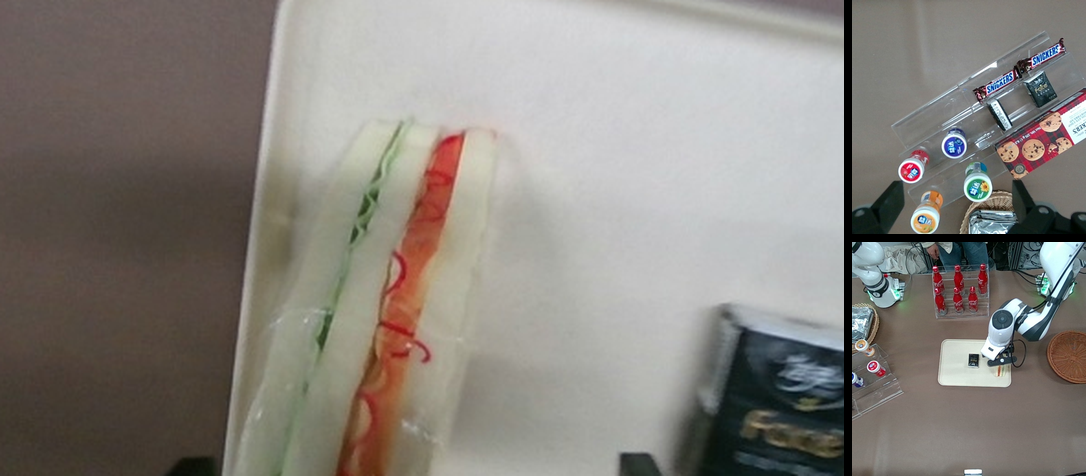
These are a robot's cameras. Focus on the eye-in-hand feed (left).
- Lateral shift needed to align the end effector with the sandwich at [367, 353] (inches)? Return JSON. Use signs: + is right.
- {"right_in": -1.0}
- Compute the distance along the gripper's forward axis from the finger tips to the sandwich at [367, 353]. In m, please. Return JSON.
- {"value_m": 0.028}
